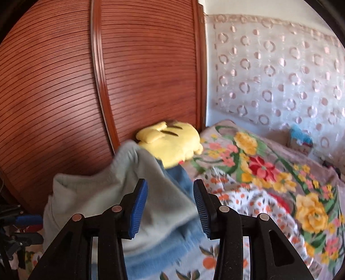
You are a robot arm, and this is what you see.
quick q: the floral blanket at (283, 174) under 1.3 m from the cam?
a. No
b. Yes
b. Yes
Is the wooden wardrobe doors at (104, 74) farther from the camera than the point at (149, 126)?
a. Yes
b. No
b. No
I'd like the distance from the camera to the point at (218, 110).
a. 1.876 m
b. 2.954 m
a. 1.876 m
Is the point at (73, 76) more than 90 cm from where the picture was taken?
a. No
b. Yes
a. No
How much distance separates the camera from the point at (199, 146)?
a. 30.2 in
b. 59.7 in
a. 30.2 in
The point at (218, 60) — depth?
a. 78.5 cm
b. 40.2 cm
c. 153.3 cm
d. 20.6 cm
c. 153.3 cm
